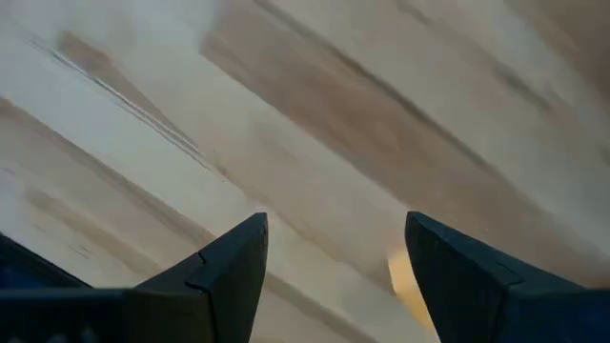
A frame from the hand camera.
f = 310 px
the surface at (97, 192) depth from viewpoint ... 7.5 inches.
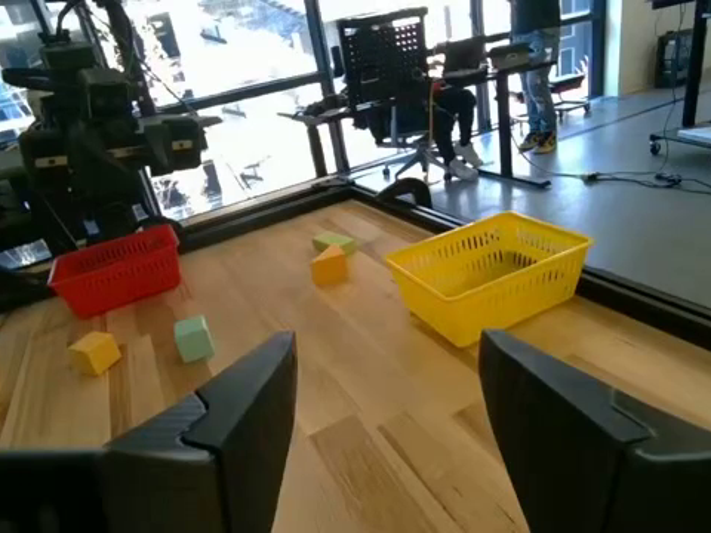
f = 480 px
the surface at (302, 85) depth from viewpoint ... 134.1 inches.
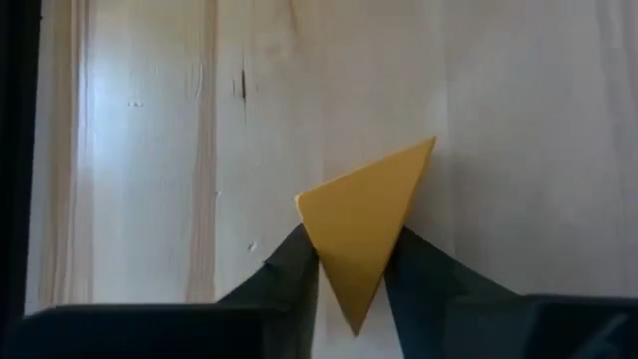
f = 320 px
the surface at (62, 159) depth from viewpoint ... 5.8 inches.
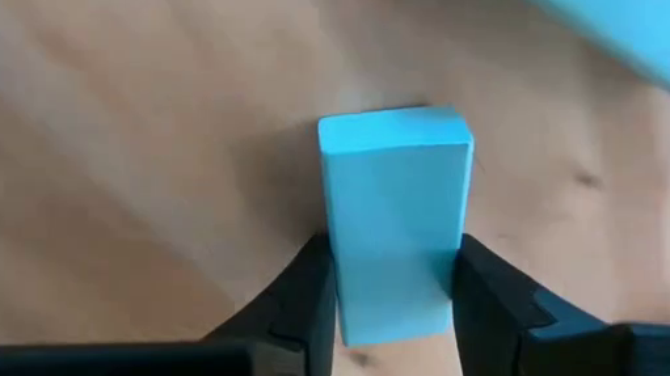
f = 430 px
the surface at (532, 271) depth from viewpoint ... 5.3 inches.
